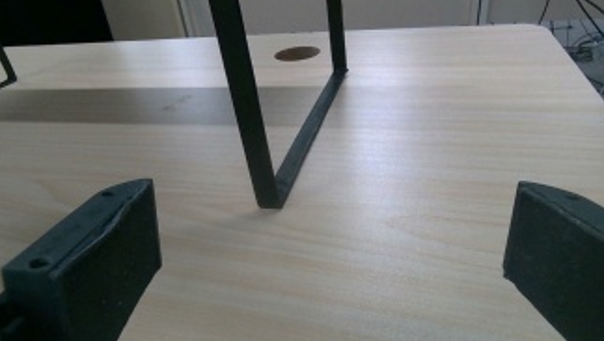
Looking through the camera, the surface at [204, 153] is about 21.7 centimetres away.
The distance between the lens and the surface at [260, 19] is 131.8 centimetres.
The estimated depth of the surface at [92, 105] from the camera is 30.2 centimetres.
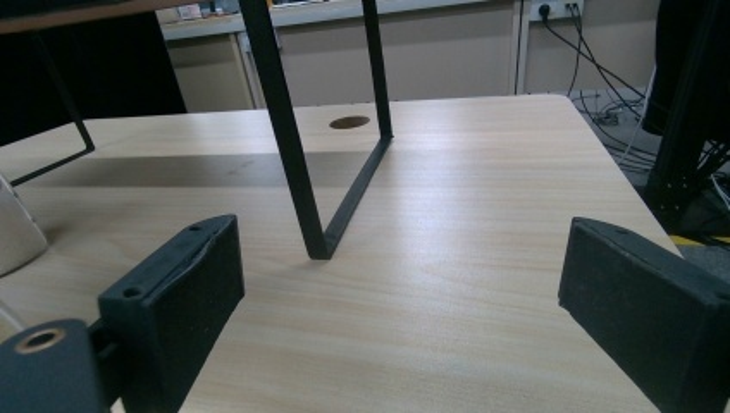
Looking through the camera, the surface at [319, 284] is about 15.8 centimetres away.
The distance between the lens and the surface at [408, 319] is 13.5 centimetres.
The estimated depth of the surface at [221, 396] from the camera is 11.6 centimetres.
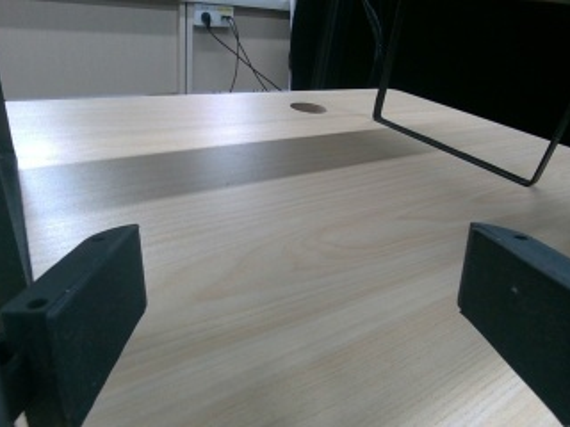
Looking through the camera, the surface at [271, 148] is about 45.5 centimetres away.
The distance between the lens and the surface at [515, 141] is 59.9 centimetres.
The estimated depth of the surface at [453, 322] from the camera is 23.0 centimetres.
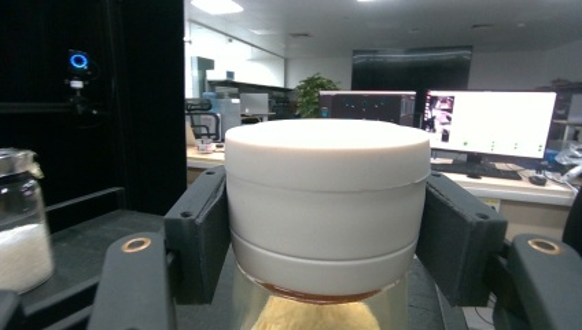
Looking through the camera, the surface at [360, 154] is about 6.0 centimetres away.
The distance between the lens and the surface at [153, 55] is 126.4 centimetres.
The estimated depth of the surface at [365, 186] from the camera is 6.1 centimetres.
